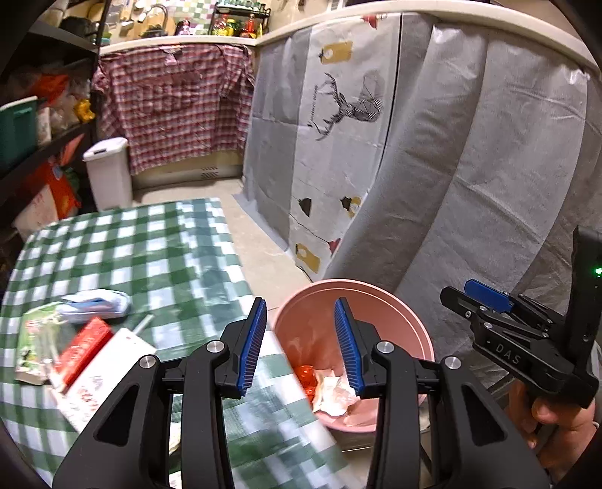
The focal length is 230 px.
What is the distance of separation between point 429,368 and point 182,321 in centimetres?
25.2

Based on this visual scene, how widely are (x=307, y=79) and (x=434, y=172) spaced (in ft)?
1.485

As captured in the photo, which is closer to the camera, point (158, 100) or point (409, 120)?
point (409, 120)

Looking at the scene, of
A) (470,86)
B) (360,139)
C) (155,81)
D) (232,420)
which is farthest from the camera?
(155,81)

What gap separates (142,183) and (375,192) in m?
1.185

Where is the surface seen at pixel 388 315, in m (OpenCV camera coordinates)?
(0.153, 0.124, 0.377)

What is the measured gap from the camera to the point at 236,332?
87mm

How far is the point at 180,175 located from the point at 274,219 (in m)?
0.663

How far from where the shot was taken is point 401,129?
33.4 cm

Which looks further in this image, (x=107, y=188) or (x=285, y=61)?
(x=107, y=188)

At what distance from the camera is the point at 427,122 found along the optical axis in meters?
0.296

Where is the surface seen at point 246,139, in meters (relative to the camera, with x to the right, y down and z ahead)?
(-0.283, -0.541, 1.077)

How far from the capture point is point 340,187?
554 millimetres

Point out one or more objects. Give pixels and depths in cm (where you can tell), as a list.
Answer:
- red-and-white carton [93,361]
- checked table [150,245]: 31.7 cm

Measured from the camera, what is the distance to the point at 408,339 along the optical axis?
0.341 metres

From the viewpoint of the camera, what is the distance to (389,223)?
0.402m

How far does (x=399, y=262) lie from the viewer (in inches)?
16.78

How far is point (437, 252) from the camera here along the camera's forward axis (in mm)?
360
